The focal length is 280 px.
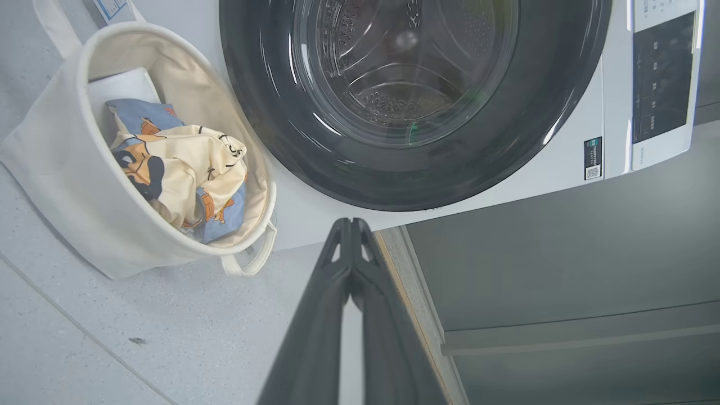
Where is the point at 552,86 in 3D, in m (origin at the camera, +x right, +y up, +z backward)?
(0.248, 0.141, -0.344)

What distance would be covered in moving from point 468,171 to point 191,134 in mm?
392

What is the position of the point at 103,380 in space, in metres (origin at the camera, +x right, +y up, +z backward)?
(-0.360, -0.260, -0.360)

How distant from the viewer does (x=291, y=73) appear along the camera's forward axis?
0.42 meters

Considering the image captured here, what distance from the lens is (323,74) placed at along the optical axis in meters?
0.45

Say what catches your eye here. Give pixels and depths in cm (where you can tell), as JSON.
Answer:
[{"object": "control panel", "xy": [661, 79]}, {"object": "door", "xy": [270, 112], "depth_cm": 42.6}]

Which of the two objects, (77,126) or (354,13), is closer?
(77,126)

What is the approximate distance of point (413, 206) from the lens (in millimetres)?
451

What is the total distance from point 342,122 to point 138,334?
0.47 metres

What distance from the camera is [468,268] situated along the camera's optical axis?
71.04 inches

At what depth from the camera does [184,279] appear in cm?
52.2

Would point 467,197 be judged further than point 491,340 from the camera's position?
No

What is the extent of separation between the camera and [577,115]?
1.283 feet

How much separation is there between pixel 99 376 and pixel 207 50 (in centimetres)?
50.7

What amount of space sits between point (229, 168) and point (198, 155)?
0.05 meters

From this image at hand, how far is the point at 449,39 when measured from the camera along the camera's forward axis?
38.7cm

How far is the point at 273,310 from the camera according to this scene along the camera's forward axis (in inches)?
28.81
